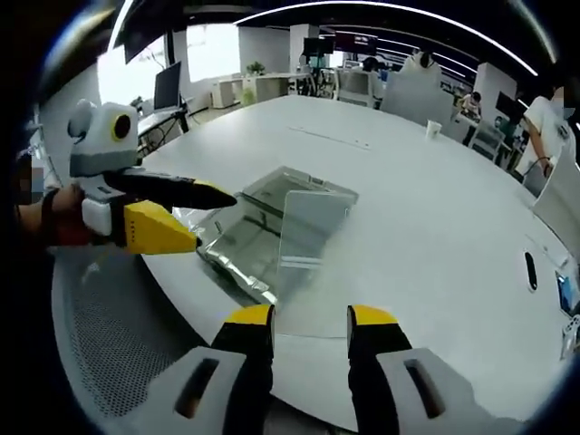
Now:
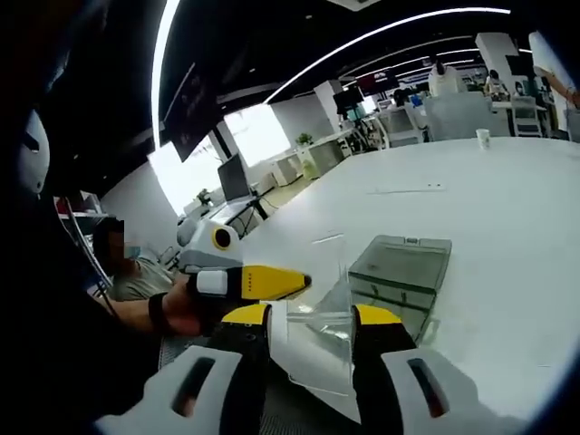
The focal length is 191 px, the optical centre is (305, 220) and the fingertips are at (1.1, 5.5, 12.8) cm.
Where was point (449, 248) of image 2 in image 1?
[354, 200]
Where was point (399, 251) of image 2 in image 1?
[300, 187]
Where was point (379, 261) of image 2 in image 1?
[275, 190]
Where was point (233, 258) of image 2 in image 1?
[127, 150]
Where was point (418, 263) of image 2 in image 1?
[316, 203]
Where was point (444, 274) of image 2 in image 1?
[341, 222]
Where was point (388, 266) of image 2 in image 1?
[283, 198]
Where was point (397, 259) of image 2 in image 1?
[295, 194]
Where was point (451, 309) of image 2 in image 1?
[339, 258]
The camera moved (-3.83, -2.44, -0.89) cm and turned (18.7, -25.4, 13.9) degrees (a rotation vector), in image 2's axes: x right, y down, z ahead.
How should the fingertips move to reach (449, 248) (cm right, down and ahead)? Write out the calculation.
In image 1: (354, 200)
Lens distortion: too large to triangulate
Estimated depth ≈ 25.7 cm
Right of the camera ≈ 24.8 cm
Down from the camera ≈ 4.9 cm
From the fingertips = (right, down, depth) - fingertips = (24.8, 4.9, 25.7) - (1.1, 5.5, 12.8) = (23.7, -0.6, 12.9) cm
Between the fingers? no
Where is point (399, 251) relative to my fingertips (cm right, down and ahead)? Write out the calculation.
In image 1: (300, 187)
Lens distortion: too large to triangulate
Estimated depth ≈ 33.0 cm
Right of the camera ≈ 17.8 cm
Down from the camera ≈ 6.0 cm
From the fingertips = (right, down, depth) - fingertips = (17.8, 6.0, 33.0) - (1.1, 5.5, 12.8) = (16.7, 0.5, 20.2) cm
Between the fingers? no
